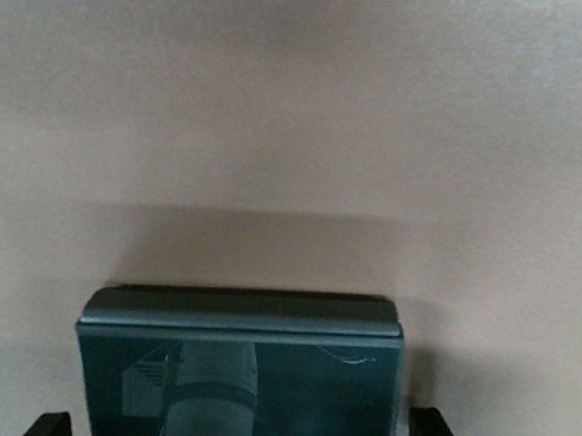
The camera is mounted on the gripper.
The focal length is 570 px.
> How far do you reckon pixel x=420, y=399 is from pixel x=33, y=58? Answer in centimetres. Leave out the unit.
12.3
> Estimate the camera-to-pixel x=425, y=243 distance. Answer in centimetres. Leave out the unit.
13.1
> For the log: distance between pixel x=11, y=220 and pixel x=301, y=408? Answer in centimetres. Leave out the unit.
8.1
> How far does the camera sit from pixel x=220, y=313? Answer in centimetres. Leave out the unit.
12.8
